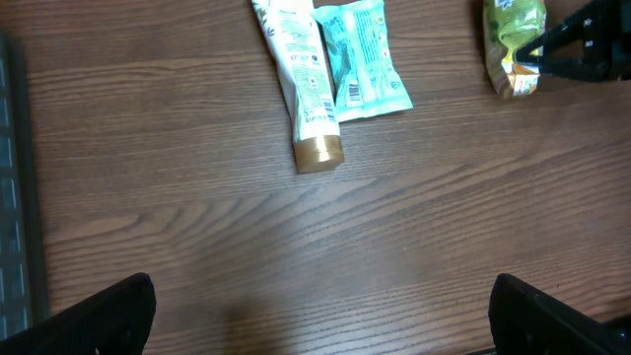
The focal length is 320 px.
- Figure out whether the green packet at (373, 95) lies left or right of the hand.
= right
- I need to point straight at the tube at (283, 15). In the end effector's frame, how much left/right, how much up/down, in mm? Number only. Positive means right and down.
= [-35, -79]
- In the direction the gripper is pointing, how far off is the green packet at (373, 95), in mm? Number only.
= 275
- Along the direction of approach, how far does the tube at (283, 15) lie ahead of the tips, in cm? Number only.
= 30.3
